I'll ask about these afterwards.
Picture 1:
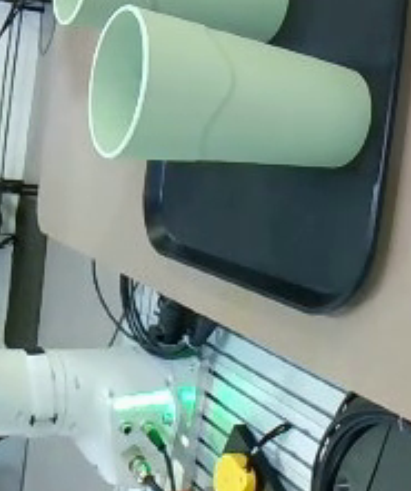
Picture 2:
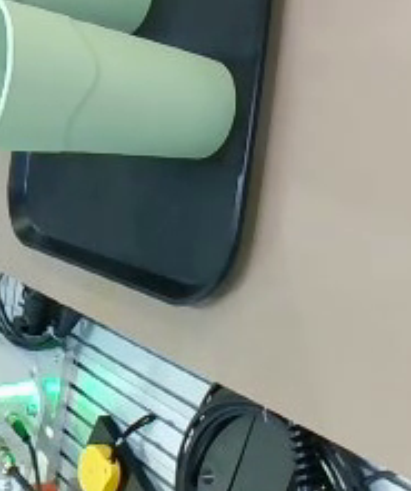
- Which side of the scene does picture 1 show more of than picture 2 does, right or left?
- left
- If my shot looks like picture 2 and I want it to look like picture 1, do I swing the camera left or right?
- left
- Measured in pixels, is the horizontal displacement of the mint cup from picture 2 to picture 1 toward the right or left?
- right
